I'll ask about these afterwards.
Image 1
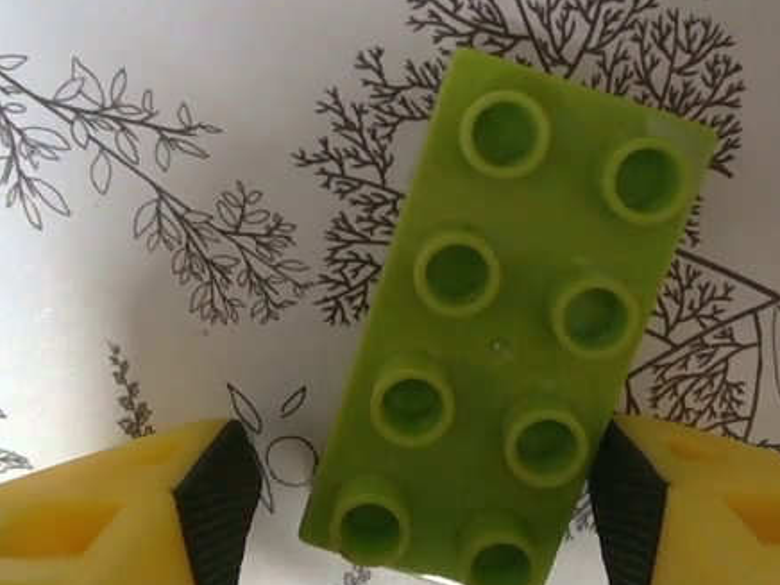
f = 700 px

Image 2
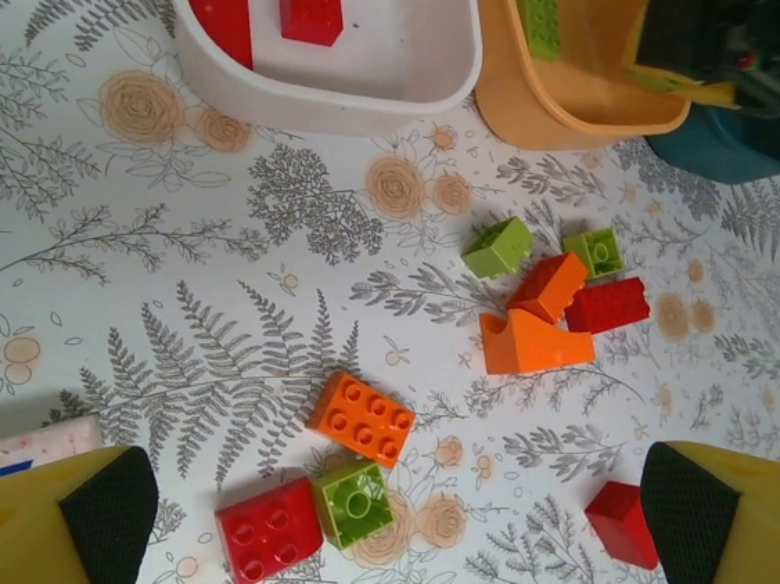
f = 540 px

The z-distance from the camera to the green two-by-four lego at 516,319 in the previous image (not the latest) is 8.1 cm.
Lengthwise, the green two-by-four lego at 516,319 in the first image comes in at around 6.3 cm.
